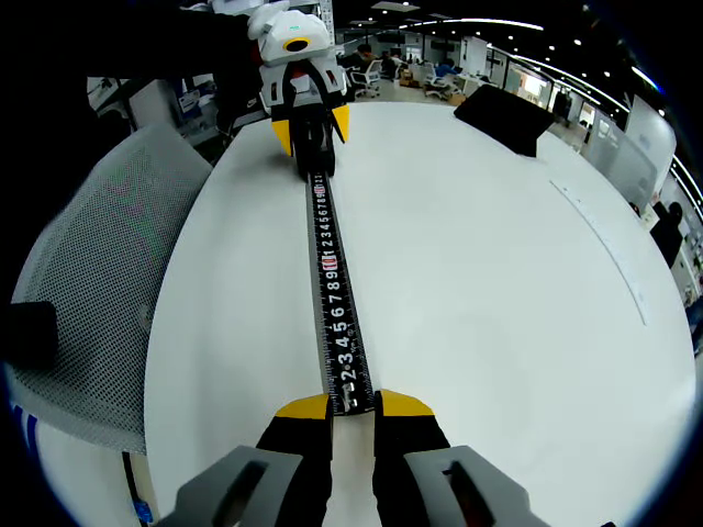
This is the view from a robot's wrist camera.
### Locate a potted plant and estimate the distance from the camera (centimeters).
no potted plant visible

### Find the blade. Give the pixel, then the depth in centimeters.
(331, 287), 15.9 cm

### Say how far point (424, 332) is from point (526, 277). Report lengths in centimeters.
roughly 11.1 cm

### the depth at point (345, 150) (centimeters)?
roughly 29.7 cm

